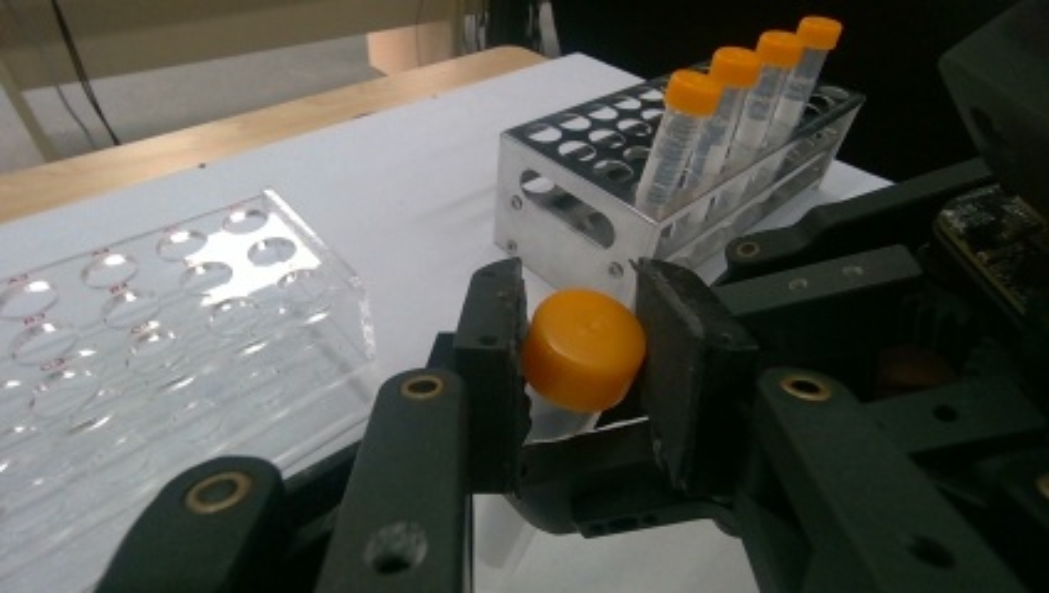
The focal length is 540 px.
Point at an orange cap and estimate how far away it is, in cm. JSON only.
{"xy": [585, 339], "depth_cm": 8.9}
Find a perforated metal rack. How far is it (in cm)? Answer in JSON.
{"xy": [572, 228], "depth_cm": 27.4}
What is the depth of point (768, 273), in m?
0.12
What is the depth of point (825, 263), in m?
0.11
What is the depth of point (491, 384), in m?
0.08
